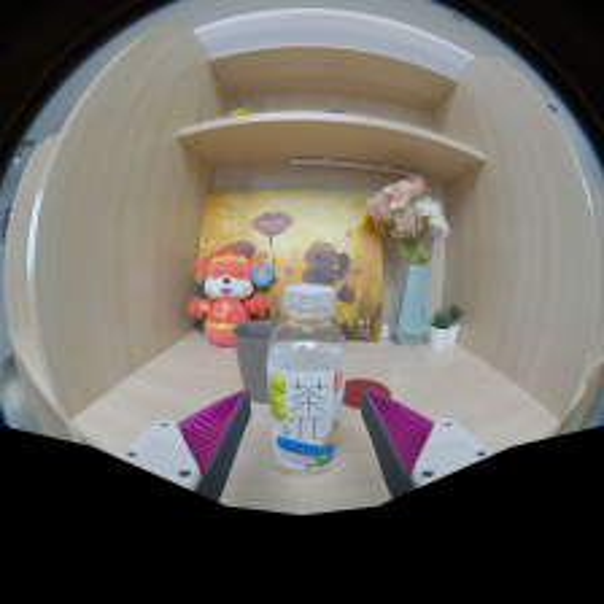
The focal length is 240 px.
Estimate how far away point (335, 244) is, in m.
0.593
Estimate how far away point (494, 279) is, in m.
0.407
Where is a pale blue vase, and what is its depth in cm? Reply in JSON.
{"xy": [411, 324], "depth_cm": 53.0}
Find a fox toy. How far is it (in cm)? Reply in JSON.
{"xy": [230, 279], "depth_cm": 49.2}
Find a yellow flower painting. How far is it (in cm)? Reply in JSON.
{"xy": [327, 238], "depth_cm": 59.4}
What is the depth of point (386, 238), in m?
0.645
